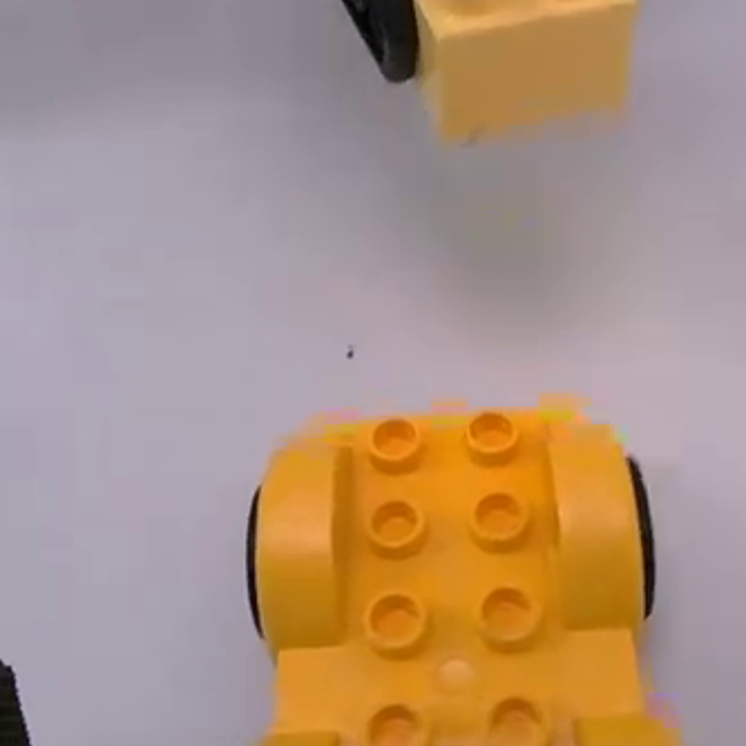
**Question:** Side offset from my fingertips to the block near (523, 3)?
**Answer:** right: 0.5 in

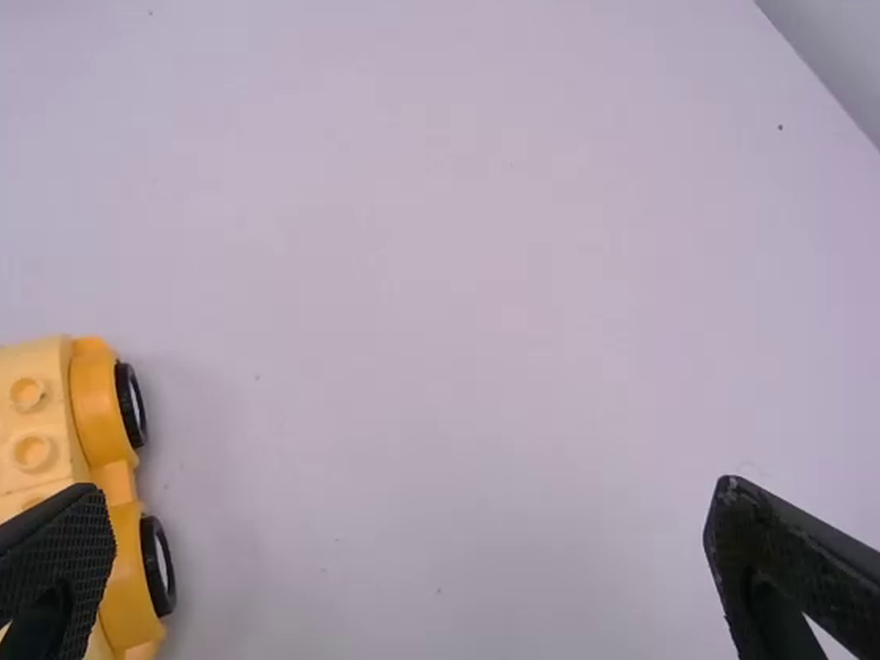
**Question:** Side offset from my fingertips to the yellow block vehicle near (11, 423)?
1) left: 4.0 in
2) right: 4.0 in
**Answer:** 1)

